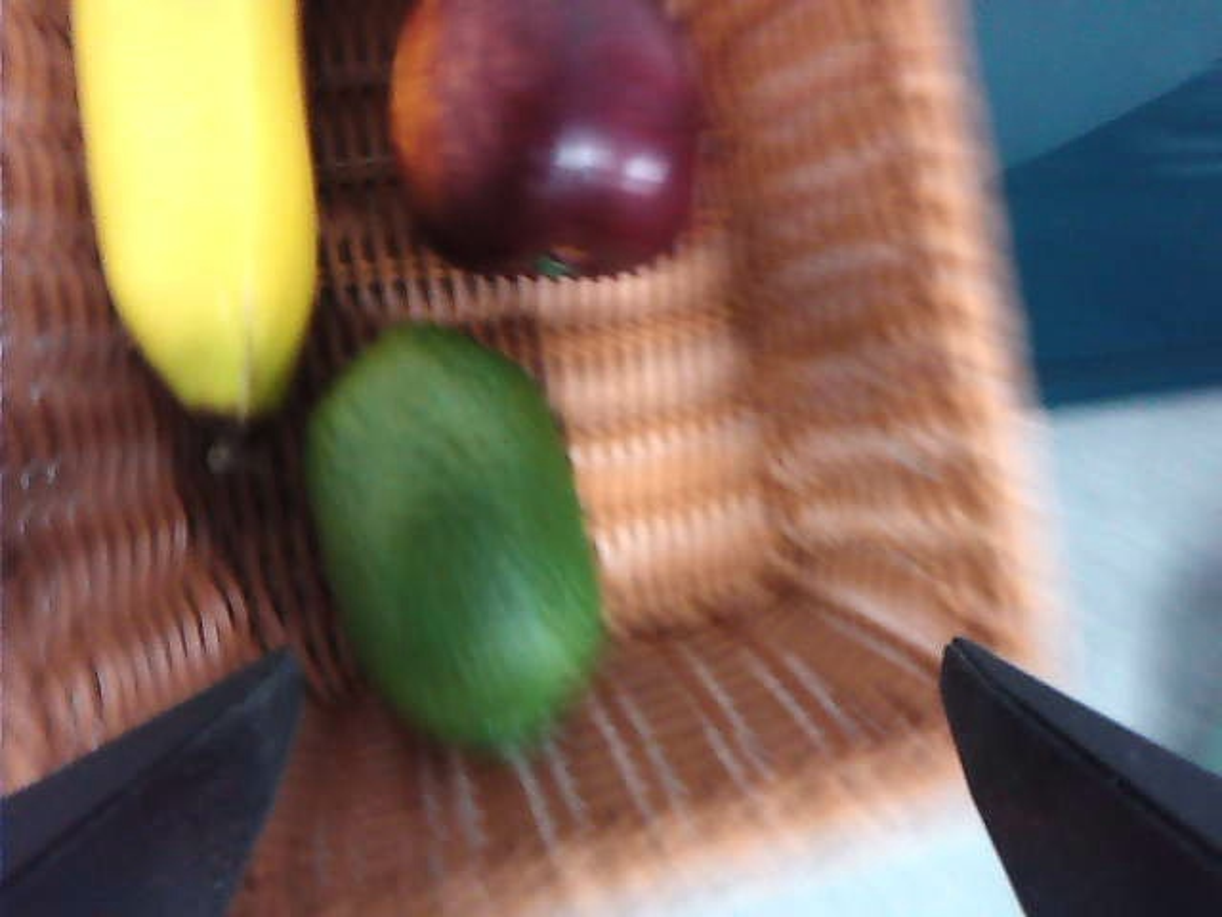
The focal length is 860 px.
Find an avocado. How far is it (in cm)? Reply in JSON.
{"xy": [451, 535], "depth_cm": 15.6}
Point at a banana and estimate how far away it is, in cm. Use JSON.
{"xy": [193, 193], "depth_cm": 15.3}
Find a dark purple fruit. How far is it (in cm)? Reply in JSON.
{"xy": [554, 125], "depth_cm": 15.2}
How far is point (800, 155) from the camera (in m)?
0.199
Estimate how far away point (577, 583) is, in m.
0.165
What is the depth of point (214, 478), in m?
0.191
